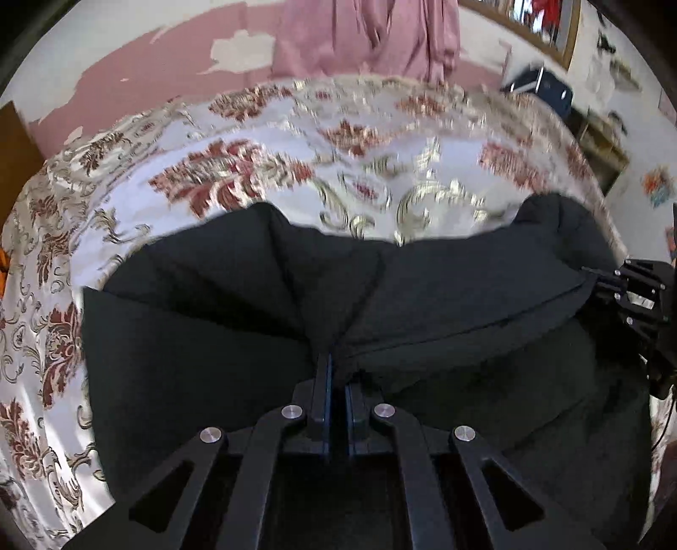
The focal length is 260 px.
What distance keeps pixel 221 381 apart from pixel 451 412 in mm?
123

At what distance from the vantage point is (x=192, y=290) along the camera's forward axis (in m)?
0.15

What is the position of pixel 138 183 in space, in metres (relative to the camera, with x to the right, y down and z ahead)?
(-0.249, -0.140, 0.240)

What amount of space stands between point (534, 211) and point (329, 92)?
55.8 centimetres

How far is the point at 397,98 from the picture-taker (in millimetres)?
572

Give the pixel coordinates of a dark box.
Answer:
(546, 85)

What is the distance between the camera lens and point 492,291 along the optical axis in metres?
0.17

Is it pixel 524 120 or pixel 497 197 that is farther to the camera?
pixel 524 120

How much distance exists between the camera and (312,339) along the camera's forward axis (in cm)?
14.7

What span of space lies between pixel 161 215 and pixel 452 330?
0.908 ft

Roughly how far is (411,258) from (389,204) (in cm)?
17.8

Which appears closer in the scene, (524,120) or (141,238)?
(141,238)

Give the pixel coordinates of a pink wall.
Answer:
(140, 80)

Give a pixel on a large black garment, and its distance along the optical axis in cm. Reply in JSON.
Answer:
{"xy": [444, 291], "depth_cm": 16.3}

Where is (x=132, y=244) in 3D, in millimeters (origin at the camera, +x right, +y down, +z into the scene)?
(-196, -48, 195)

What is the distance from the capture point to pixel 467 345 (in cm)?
14.6

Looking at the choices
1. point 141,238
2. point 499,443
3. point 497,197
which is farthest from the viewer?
point 497,197

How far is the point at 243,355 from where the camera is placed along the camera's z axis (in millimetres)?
138

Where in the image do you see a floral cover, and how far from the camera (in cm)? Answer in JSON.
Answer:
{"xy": [262, 148], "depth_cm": 29.1}

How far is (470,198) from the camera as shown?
28.8 cm

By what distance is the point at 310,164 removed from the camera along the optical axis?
0.30 meters
